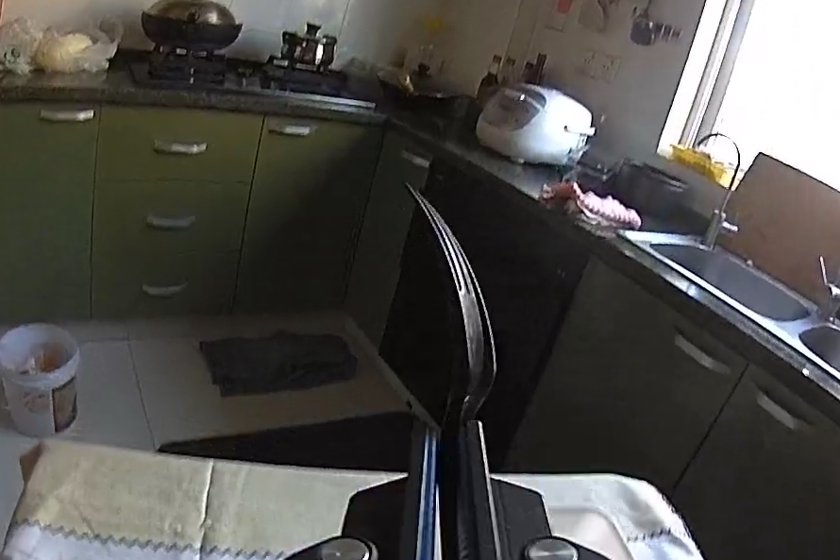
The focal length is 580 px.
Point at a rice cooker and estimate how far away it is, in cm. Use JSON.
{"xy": [538, 125], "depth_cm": 149.3}
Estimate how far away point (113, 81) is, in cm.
130.7
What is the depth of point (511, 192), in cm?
130.7
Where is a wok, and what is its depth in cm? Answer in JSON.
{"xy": [193, 25], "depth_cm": 140.8}
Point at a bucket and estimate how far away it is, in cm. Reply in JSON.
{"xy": [40, 380], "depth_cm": 112.0}
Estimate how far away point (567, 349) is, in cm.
119.8
